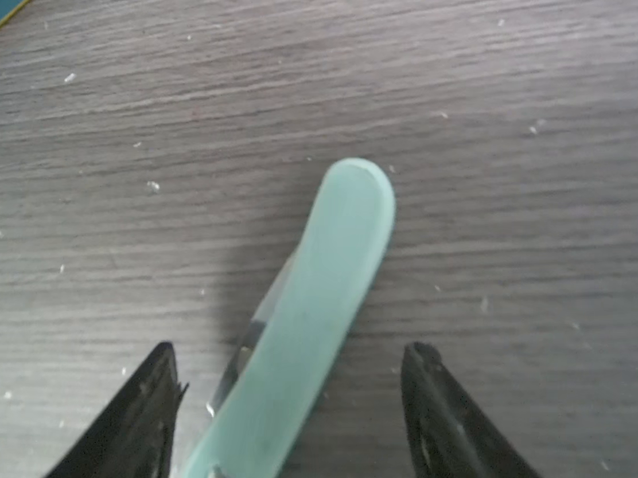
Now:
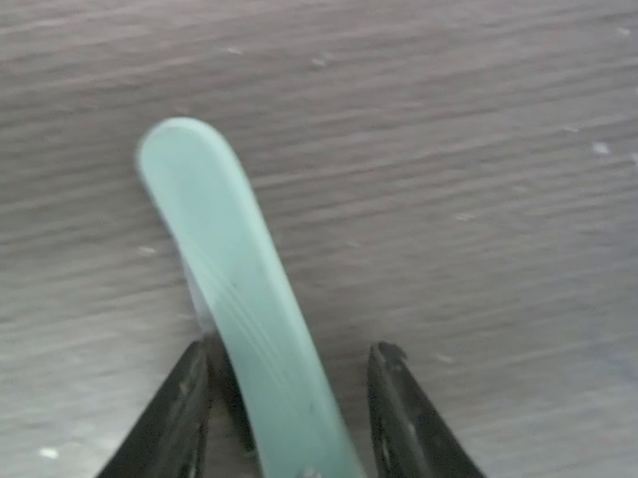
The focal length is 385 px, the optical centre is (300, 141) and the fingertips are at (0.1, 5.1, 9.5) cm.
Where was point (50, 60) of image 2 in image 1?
[273, 116]
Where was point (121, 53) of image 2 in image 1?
[334, 111]
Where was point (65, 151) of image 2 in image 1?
[284, 197]
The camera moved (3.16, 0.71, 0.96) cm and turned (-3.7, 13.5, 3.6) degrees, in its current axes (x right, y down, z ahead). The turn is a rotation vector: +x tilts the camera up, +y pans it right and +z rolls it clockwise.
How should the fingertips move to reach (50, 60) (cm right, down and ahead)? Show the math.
In image 1: (273, 116)
Lens distortion: small
With the camera's turn undone = (273, 116) rotated by (3.7, -13.5, -3.6) degrees = (176, 94)
Parallax in x = 176 - 50 = 126 px
Pixels from centre = 176 - 300 = -124 px
Depth = (focal length * move right - pixels from centre * move ahead) / parallax = (385 * 3.16 - (-124) * 0.96) / 126 = (1216.6 - (-119.04)) / 126 = 1335.64 / 126 = 10.6 cm
Right of the camera = (x - centre x) * depth / focal length = (50 - 300) * 10.6 / 385 = -6.9 cm
Down from the camera = (y - centre y) * depth / focal length = (60 - 141) * 10.6 / 385 = -2.2 cm
From the fingertips = (right, down, depth) - fingertips = (-6.9, -2.2, 10.6) - (0.1, 5.1, 9.5) = (-7.0, -7.3, 1.1) cm
Would closing now pinch that exact spot? no
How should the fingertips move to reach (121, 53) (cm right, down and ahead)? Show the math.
In image 1: (334, 111)
Lens distortion: small
With the camera's turn undone = (334, 111) rotated by (3.7, -13.5, -3.6) degrees = (240, 86)
Parallax in x = 240 - 121 = 119 px
Pixels from centre = 240 - 300 = -60 px
Depth = (focal length * move right - pixels from centre * move ahead) / parallax = (385 * 3.16 - (-60) * 0.96) / 119 = (1216.6 - (-57.6)) / 119 = 1274.2 / 119 = 10.7 cm
Right of the camera ≈ -5.0 cm
Down from the camera ≈ -2.3 cm
From the fingertips = (right, down, depth) - fingertips = (-5.0, -2.3, 10.7) - (0.1, 5.1, 9.5) = (-5.1, -7.4, 1.2) cm
Would closing now pinch that exact spot? no
